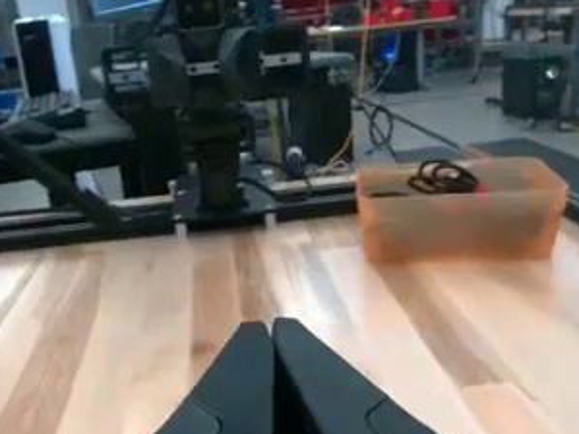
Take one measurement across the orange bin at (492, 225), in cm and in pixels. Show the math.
True size ≈ 18.0 cm
Opposite edges: (359, 210), (564, 207)
Size in the image = √((564 − 359)² + (210 − 207)²) = 205 px
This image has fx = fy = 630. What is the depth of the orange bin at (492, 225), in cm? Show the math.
Depth = focal length × true size ÷ size in the image = 630 × 18.0 ÷ 205 = 55.3 cm
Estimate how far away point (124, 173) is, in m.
1.243
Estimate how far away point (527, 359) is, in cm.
43.6
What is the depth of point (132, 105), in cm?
60.5
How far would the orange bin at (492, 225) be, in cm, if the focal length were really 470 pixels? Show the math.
Depth = focal length × true size ÷ size in the image = 470 × 18.0 ÷ 205 = 41.3 cm
